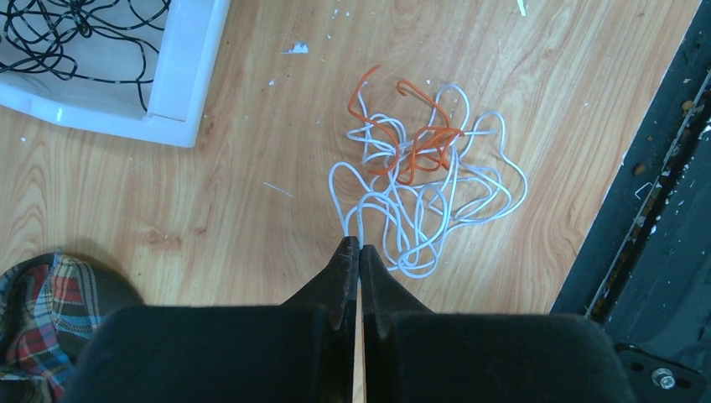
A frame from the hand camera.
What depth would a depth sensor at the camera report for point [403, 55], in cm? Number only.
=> 23.2
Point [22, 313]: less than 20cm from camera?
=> no
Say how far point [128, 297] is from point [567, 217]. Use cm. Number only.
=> 31.7
